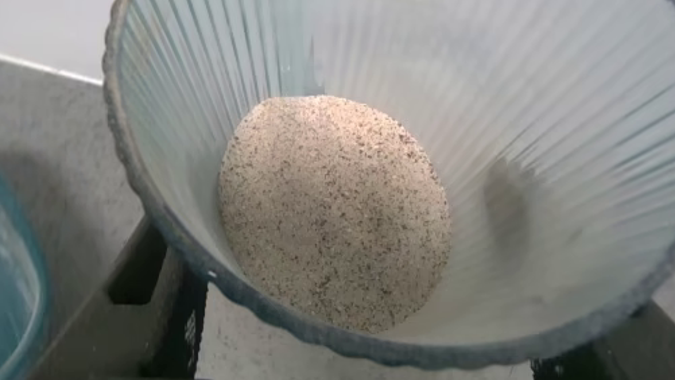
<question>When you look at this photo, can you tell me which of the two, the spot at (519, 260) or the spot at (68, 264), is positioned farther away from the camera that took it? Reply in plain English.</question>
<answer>Between the spot at (519, 260) and the spot at (68, 264), the more distant from the lens is the spot at (68, 264).</answer>
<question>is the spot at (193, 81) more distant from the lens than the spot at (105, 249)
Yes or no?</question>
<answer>No</answer>
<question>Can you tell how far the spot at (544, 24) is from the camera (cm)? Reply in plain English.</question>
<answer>By my estimate, the spot at (544, 24) is 12 centimeters from the camera.</answer>
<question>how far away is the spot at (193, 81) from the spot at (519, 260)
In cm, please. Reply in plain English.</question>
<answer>The spot at (519, 260) and the spot at (193, 81) sit about 10 centimeters from each other.</answer>
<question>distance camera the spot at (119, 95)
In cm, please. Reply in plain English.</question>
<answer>By my estimate, the spot at (119, 95) is 7 centimeters from the camera.</answer>
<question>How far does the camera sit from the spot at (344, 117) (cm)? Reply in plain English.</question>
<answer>The distance from the camera to the spot at (344, 117) is 16 centimeters.</answer>
